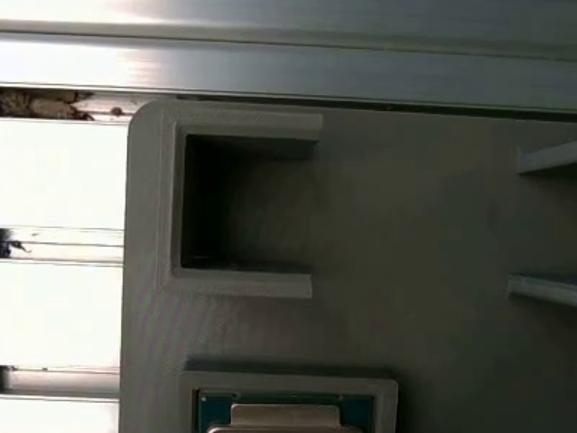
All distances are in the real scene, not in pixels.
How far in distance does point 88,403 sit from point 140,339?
0.090 ft

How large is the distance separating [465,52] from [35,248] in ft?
0.444

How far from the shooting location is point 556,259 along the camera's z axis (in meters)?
0.164

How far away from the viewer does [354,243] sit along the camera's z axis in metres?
0.160

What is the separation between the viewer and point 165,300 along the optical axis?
0.154m

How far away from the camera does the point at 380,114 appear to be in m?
0.162

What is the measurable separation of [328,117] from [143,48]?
55mm

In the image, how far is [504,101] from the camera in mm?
170

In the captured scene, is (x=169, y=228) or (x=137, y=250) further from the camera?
(x=137, y=250)

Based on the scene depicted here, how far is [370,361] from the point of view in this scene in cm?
15.9

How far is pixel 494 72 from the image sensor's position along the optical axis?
170 mm

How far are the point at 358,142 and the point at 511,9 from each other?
59mm

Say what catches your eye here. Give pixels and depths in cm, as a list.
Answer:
- grey holder (440, 277): 16.1 cm
- table (51, 175): 15.9 cm

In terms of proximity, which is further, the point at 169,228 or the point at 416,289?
the point at 416,289

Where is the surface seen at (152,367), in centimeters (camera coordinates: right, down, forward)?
(-3.8, 4.2, 15.4)

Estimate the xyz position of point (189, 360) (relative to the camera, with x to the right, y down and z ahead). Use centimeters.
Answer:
(-2.7, 4.0, 15.4)

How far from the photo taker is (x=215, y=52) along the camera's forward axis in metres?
0.163
